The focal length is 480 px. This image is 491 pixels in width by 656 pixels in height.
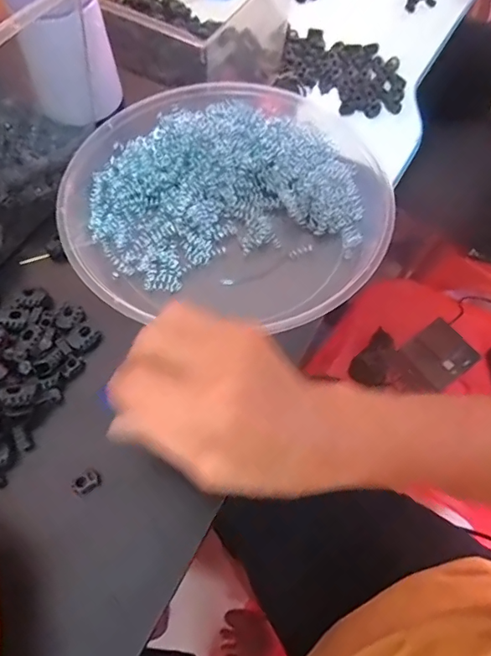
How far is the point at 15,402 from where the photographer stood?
28.9 cm

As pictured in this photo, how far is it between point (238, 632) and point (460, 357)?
55.5 cm

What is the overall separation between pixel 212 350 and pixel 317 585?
0.363 metres

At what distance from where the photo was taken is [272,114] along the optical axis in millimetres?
396

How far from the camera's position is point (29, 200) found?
35.4 centimetres

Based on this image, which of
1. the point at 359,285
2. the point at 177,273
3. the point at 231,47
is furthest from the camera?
the point at 231,47

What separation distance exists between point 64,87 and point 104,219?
125 millimetres

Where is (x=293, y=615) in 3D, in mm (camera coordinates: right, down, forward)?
(46, 276, 463)

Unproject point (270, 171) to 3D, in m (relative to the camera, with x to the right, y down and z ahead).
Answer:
(0.020, -0.124, 0.381)

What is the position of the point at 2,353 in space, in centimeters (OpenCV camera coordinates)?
(-15.6, 1.6, 31.0)

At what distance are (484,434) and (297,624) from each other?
0.294m

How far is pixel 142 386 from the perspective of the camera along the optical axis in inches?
8.93

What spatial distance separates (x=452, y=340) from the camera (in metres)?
0.594

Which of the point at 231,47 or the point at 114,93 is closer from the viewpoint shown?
the point at 114,93

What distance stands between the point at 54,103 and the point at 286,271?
0.797 feet

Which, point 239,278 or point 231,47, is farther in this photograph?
point 231,47

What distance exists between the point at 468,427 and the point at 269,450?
0.467 ft

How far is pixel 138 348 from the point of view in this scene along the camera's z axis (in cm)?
23.7

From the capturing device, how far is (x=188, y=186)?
0.379 m

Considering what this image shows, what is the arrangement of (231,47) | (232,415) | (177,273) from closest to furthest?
1. (232,415)
2. (177,273)
3. (231,47)

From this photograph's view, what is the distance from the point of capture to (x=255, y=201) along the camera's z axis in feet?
1.242

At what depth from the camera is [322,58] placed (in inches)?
24.47
